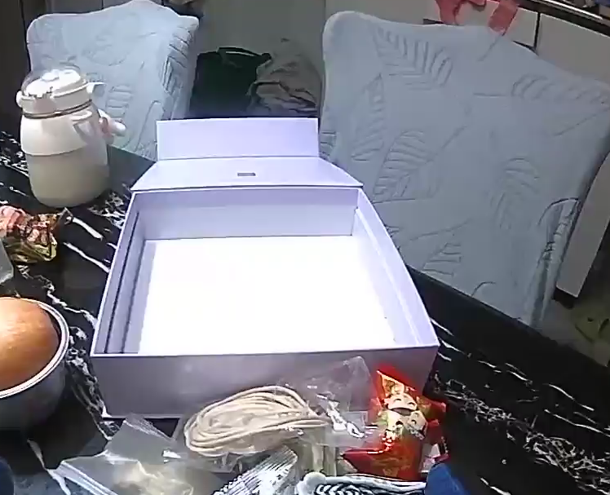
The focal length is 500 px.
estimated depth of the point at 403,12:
1571 millimeters
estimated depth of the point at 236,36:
2354 millimeters
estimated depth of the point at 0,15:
2590 millimeters
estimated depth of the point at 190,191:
461 millimeters
